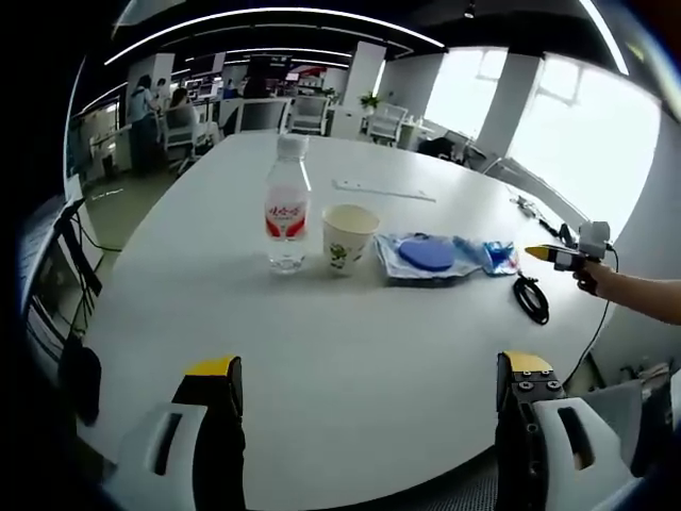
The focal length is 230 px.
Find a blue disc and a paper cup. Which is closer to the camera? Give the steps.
Blue disc: at (427, 254), depth: about 37.8 cm
Paper cup: at (351, 224), depth: about 29.9 cm
Depths: 29.9 < 37.8
Answer: paper cup
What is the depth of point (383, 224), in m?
0.448
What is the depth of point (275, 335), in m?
0.225
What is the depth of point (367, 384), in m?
0.209
